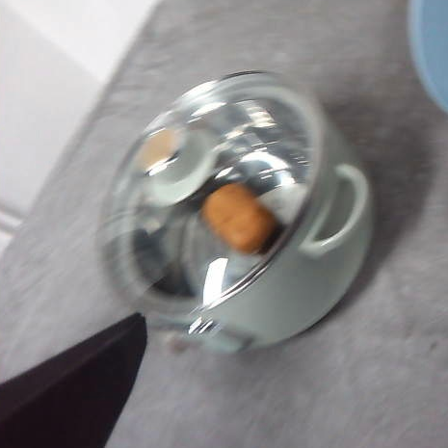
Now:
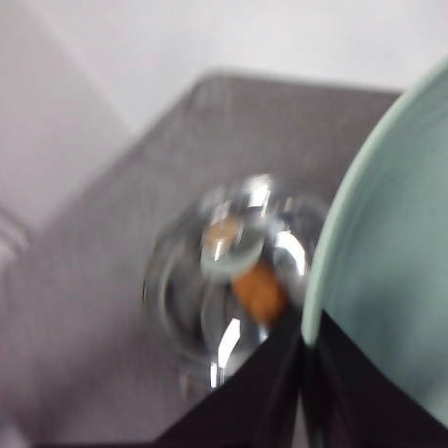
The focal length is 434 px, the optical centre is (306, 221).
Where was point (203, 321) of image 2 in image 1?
[190, 265]
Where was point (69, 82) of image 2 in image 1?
[38, 51]
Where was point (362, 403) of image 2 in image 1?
on the gripper
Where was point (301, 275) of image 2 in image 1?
[289, 189]
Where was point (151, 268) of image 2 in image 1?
[107, 214]
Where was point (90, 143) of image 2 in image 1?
[78, 112]
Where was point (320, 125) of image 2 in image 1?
[290, 15]
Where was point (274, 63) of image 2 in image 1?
out of view
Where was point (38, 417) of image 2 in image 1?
hidden
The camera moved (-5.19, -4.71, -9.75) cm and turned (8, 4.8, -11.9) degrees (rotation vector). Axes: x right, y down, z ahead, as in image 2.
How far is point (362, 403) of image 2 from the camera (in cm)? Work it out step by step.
In image 1: it moves with the camera, so can't triangulate
Estimated depth ≈ 7.3 cm
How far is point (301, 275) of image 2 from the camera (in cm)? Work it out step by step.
In image 1: (289, 189)
Lens distortion: small
Without the rotation = (289, 189) rotated by (-8, -4.8, 11.9) degrees = (253, 243)
Shift in x = 253 - 301 = -48 px
Pixels from centre = 253 - 306 = -53 px
Depth = (focal length * move right - pixels from centre * move ahead) / shift = (434 * (-5.19) - (-53) * (-9.75)) / (-48) = (-2252.46 - 516.75) / (-48) = -2769.21 / (-48) = 57.7 cm
